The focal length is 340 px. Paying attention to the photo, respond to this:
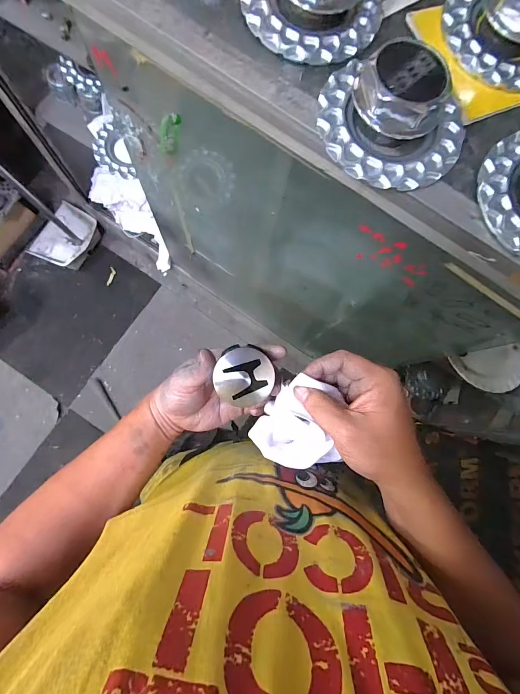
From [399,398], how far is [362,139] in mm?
288

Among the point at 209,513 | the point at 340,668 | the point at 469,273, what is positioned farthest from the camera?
the point at 469,273

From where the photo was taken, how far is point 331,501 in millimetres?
317

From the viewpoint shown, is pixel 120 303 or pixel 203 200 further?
pixel 120 303

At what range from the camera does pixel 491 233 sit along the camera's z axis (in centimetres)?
36.6

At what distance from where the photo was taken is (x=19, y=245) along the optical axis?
1331 mm

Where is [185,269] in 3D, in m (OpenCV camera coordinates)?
(-0.261, -0.271, 1.173)

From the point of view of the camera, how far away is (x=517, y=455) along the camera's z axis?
0.71 m

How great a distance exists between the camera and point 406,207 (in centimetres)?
38.6

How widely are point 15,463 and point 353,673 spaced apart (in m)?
1.47

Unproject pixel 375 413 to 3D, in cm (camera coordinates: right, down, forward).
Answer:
(9.6, 5.5, 27.8)

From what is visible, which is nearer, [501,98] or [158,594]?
[158,594]

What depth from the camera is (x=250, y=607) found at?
0.668 ft

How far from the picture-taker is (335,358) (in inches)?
11.80

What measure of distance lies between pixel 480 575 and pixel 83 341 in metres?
1.39

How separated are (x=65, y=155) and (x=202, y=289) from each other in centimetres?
58.7

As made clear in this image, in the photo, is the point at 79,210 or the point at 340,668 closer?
the point at 340,668

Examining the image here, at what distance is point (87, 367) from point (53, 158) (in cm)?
71.5

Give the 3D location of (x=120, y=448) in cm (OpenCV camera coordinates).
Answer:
(-14.7, 10.7, 35.5)

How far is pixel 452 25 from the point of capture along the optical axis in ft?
1.31

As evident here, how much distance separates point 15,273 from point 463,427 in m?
1.74

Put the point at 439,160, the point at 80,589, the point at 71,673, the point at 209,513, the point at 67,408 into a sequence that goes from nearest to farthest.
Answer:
the point at 71,673 → the point at 80,589 → the point at 209,513 → the point at 439,160 → the point at 67,408

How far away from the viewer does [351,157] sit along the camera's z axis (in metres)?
0.36
